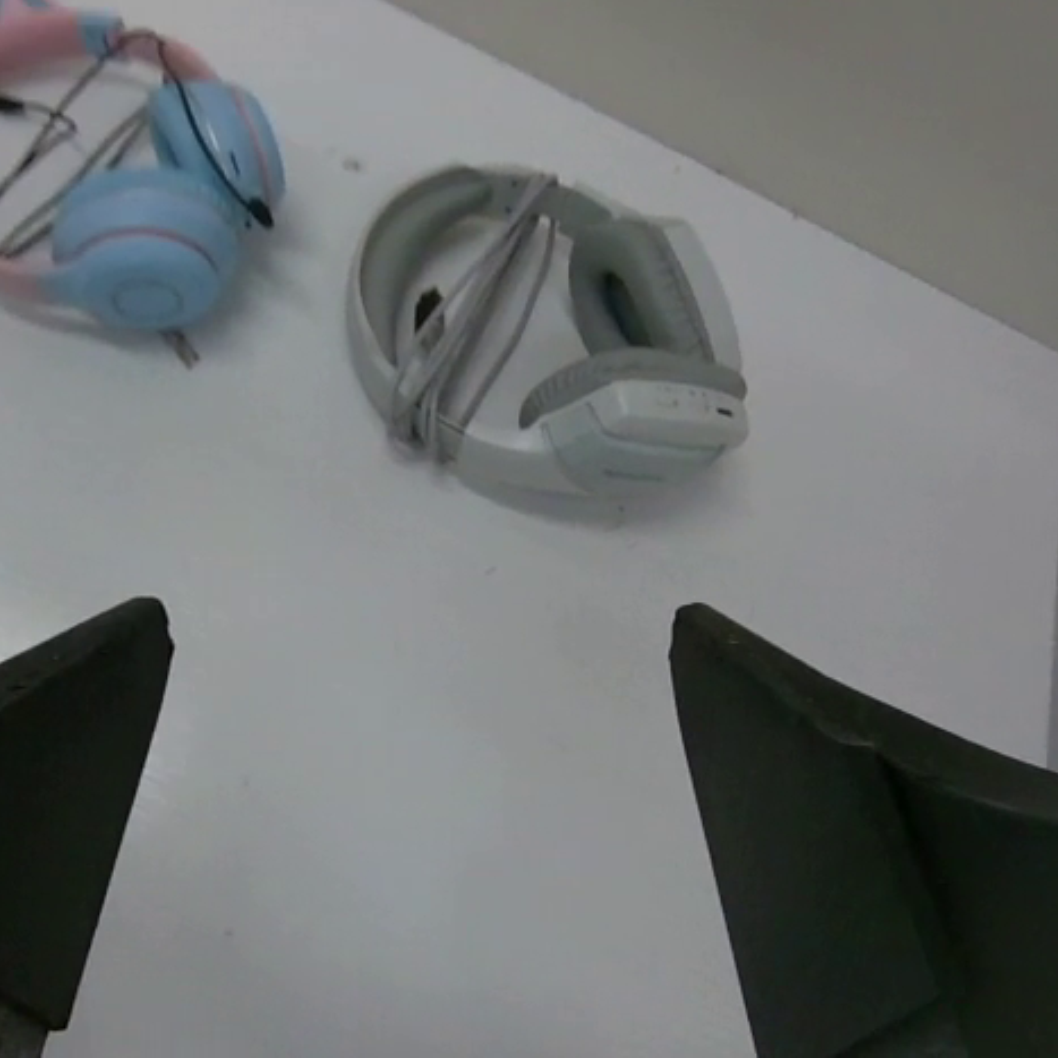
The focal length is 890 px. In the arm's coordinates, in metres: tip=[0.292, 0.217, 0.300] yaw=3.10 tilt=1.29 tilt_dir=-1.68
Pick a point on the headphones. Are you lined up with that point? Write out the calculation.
Headphones: pixel (635, 417)
Where the gripper would land if it went straight down: (300, 793)
Gap right in the picture ≈ 0.139 m
Gap up in the picture ≈ 0.166 m
Picture right, in the arm's axes = (cos(yaw), sin(yaw)) = (cos(3.10), sin(3.10)) = (-0.999, 0.042)
Picture up, in the arm's axes = (-sin(yaw), cos(yaw)) = (-0.042, -0.999)
Move = gap right · picture right + gap up · picture up = 0.139 · (-0.999, 0.042) + 0.166 · (-0.042, -0.999) = (-0.146, -0.160) m
Goal = tip + move = (0.292, 0.217) + (-0.146, -0.160) = (0.146, 0.057) m
Length of the move = √((-0.146)² + (-0.160)²) = 0.217 m
Lined up (within 0.02 m)? 0.217 ≥ 0.02, so no
